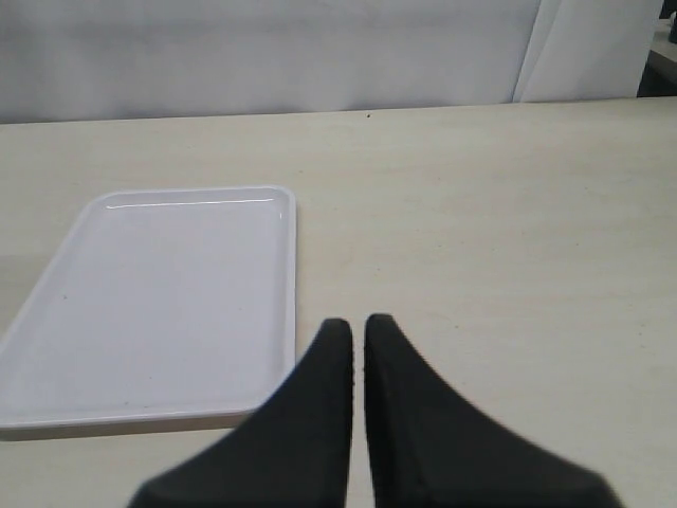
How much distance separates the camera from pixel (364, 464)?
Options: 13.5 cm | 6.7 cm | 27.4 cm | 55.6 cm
27.4 cm
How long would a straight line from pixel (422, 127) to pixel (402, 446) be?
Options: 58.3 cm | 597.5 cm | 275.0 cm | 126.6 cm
58.3 cm
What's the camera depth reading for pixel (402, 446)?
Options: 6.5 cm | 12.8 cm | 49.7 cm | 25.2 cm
6.5 cm
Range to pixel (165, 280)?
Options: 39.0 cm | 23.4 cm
39.0 cm
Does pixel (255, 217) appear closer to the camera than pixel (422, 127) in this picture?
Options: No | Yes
Yes
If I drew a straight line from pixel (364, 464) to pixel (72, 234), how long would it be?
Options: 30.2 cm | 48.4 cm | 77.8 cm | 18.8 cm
30.2 cm
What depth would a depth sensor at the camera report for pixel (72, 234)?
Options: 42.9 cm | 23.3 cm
42.9 cm
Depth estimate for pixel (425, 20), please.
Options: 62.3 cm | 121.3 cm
62.3 cm
